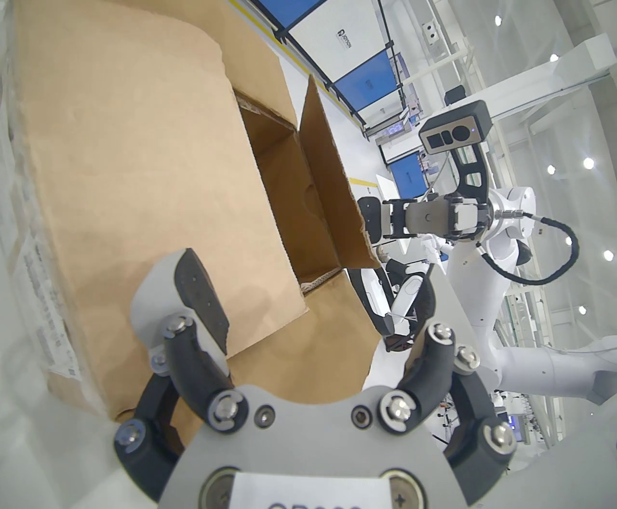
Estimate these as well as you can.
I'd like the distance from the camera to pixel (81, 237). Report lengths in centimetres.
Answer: 10.1
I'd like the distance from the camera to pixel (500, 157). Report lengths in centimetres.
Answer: 523.3
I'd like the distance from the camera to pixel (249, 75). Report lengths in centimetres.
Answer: 26.5
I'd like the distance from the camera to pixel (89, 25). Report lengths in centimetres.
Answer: 12.1
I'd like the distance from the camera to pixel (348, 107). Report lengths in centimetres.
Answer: 409.9
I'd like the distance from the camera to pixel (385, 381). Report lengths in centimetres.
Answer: 256.0
